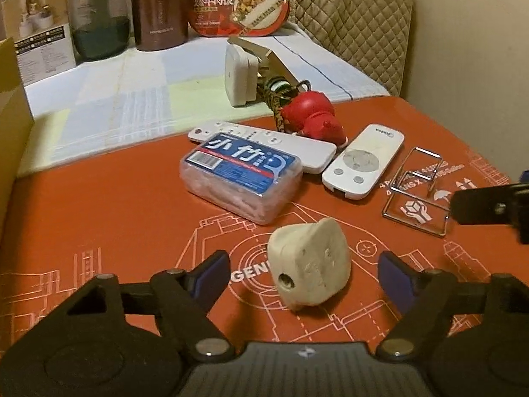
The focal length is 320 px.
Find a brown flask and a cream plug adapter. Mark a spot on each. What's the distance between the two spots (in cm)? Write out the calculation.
Brown flask: pixel (159, 0), depth: about 46.8 cm
Cream plug adapter: pixel (310, 265), depth: about 15.8 cm
Difference across the image: about 45.6 cm
Depth difference = 46.8 - 15.8 = 31.0 cm
Total distance = sqrt(difference across the image^2 + depth difference^2) = sqrt(45.6^2 + 31.0^2) = 55.1 cm
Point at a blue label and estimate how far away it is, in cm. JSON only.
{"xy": [242, 178], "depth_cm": 21.8}
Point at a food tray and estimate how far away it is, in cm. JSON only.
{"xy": [239, 7], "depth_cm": 55.6}
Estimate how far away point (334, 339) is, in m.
0.16
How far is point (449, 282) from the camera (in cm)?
8.9
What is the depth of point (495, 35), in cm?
66.2
